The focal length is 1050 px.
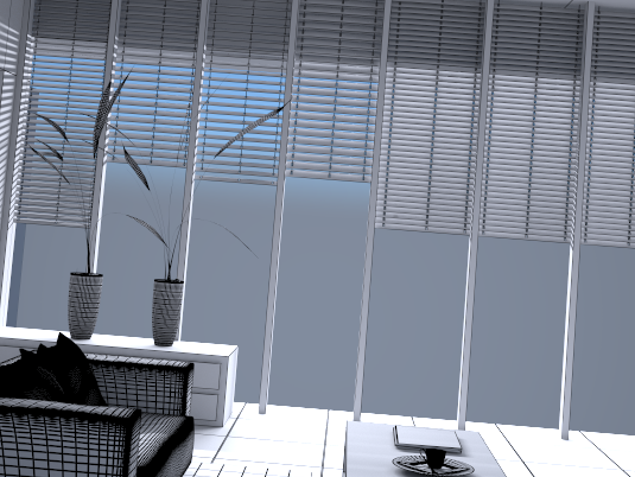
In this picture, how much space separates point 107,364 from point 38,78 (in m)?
2.86

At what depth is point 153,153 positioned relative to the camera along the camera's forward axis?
24.6 feet

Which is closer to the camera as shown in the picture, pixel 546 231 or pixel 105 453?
pixel 105 453

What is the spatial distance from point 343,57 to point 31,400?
13.2ft

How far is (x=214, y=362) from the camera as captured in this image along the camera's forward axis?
22.3 feet

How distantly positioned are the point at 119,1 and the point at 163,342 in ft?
8.01

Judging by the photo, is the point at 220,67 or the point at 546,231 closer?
the point at 546,231

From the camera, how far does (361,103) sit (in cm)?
745

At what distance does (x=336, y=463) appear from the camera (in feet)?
19.9

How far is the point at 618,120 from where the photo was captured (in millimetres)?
7398

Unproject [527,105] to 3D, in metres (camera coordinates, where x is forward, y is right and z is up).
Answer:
(7.45, 1.51, 0.96)

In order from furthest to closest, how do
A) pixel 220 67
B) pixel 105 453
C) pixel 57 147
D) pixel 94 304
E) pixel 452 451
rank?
pixel 220 67, pixel 57 147, pixel 94 304, pixel 452 451, pixel 105 453

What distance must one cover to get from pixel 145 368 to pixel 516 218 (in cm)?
312

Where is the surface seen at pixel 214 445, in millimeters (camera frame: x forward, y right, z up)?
(6263, -604, -1204)

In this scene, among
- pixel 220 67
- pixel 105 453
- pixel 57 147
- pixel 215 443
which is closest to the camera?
pixel 105 453

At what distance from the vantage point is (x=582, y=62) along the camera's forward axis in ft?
24.1

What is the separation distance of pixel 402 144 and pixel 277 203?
3.26 feet

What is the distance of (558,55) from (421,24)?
100 centimetres

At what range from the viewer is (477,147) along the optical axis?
7308 mm

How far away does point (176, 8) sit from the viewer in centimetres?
747

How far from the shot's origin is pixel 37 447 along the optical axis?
4.09m

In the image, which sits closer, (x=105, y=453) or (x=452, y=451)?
(x=105, y=453)

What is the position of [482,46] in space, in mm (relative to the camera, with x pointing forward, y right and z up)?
(7398, 1182, 1373)
